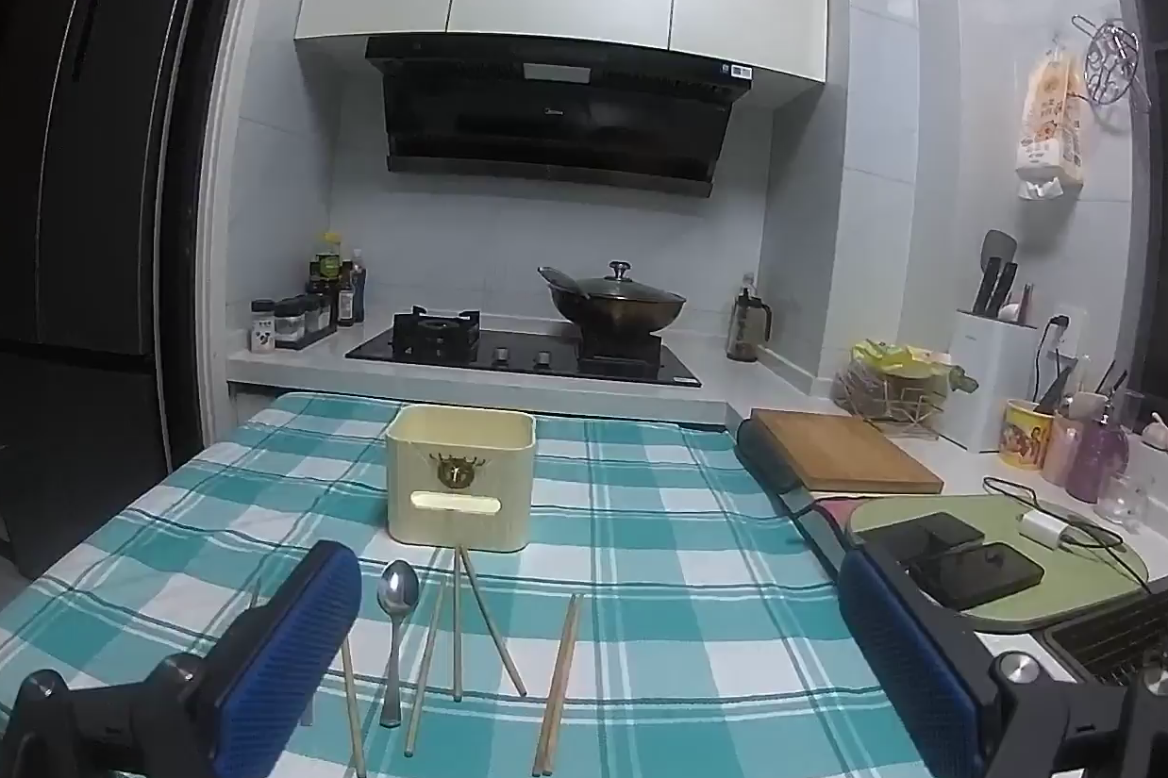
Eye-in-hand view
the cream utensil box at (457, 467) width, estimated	15.4 cm
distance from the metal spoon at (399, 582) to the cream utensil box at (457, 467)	13.5 cm
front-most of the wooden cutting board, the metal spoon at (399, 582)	The metal spoon
